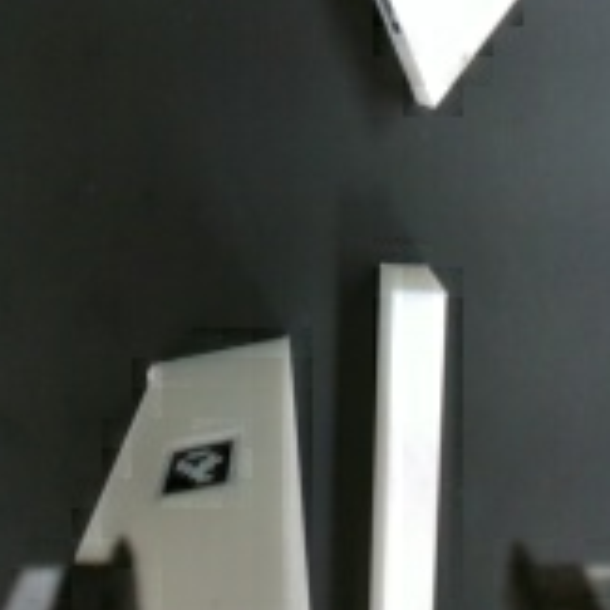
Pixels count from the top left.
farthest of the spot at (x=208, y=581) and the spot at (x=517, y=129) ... spot at (x=517, y=129)
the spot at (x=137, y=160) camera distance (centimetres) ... 24.6
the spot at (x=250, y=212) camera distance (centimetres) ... 25.0
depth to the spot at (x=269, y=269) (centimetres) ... 25.3
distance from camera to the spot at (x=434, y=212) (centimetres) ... 25.2
